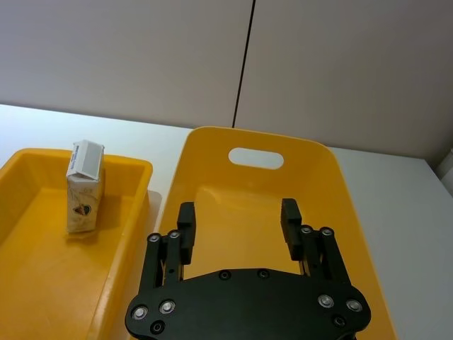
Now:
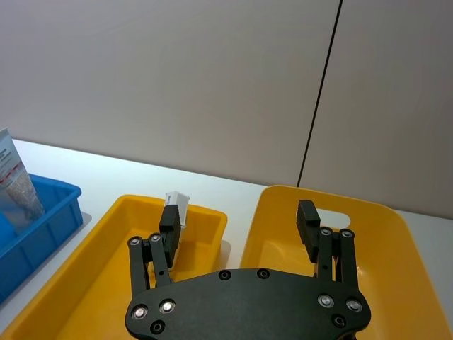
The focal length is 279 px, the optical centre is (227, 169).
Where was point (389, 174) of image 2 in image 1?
[323, 111]
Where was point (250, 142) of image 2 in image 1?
[178, 80]
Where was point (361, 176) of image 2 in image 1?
[296, 113]
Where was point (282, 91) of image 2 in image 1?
[208, 15]
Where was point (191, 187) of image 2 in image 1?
[115, 135]
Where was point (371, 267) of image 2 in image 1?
[304, 204]
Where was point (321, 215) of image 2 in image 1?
[257, 157]
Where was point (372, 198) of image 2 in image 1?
[307, 136]
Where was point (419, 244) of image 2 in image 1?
[348, 177]
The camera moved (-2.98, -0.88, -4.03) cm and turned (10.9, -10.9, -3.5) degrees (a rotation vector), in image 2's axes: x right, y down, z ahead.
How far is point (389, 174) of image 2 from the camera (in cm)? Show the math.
Same point in image 1: (323, 111)
Lens distortion: small
Without the rotation = (323, 111) rotated by (-10.9, 10.9, 3.5) degrees = (387, 170)
Shift in y = 170 − 174 = -4 px, too small to triangulate
Depth ≈ 52.9 cm
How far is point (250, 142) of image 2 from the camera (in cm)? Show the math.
Same point in image 1: (178, 80)
Lens distortion: small
Without the rotation = (178, 80) rotated by (-10.9, 10.9, 3.5) degrees = (236, 136)
Shift in x = 236 − 250 = -14 px
Pixels from centre = 236 − 227 = 9 px
Depth = (focal length × move right − pixels from centre × move ahead) ÷ shift = (279 × (-2.98) − 9 × (-4.03)) ÷ (-14) = (-831.42 − (-36.27)) ÷ (-14) = -795.15 ÷ (-14) = 56.8 cm
